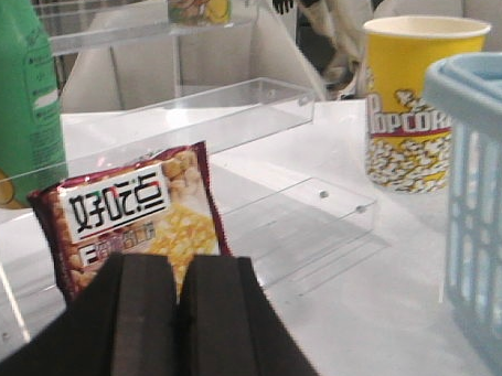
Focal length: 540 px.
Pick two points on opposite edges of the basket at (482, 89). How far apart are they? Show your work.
Real size ≈ 20.3 cm
Edge pixels: (478, 53), (478, 348)
Size in pixels = 348 − 53 = 295 px
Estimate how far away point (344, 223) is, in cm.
55.1
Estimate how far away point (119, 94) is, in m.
1.046
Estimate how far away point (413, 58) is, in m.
0.532
